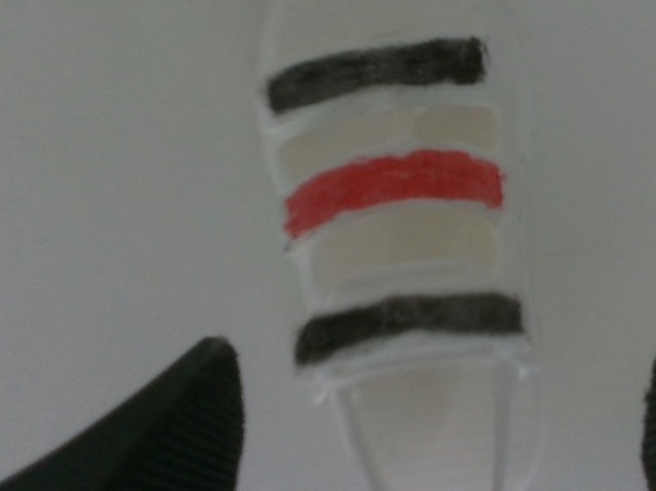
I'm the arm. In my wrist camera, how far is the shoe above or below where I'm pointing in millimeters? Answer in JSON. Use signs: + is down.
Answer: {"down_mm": -14}
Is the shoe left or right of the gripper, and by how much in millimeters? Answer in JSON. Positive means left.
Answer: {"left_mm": 7}
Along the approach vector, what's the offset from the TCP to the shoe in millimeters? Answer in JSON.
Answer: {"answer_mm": 46}
